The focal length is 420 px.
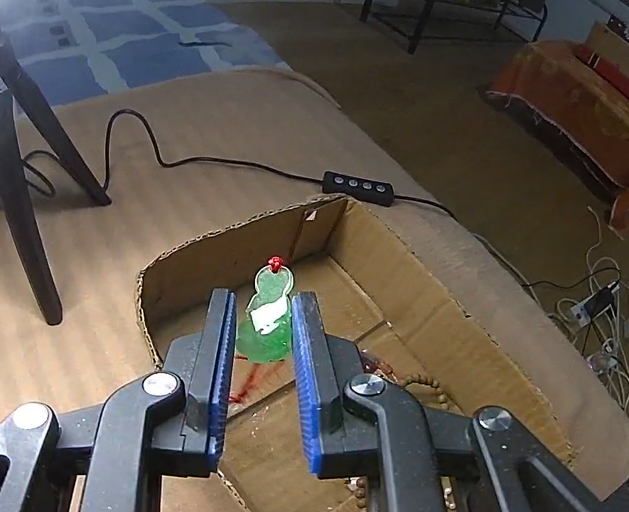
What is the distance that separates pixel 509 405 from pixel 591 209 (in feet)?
4.191

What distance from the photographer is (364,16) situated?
5.505 ft

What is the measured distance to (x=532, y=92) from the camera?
1324mm

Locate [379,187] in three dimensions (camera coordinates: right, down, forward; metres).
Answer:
(0.063, -0.063, 0.395)

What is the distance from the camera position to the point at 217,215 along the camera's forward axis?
339mm

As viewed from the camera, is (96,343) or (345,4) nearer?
(96,343)

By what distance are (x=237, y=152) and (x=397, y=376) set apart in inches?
9.97

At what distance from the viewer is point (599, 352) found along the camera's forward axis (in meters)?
0.754

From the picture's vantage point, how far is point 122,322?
258 millimetres

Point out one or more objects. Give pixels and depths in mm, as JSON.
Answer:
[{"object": "green jade pendant", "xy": [269, 326], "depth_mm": 118}, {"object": "black tripod", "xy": [13, 176], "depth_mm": 189}, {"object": "open cardboard box", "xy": [450, 299], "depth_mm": 266}]

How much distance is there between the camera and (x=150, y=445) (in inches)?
2.60

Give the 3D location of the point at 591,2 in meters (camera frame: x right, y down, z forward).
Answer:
(2.075, -1.665, 2.119)

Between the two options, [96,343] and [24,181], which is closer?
[24,181]

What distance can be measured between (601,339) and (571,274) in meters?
0.210

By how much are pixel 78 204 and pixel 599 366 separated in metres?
0.941

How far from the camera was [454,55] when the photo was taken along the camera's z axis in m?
1.721

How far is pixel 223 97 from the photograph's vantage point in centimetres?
44.9

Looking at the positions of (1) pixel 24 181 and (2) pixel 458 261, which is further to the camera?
(2) pixel 458 261
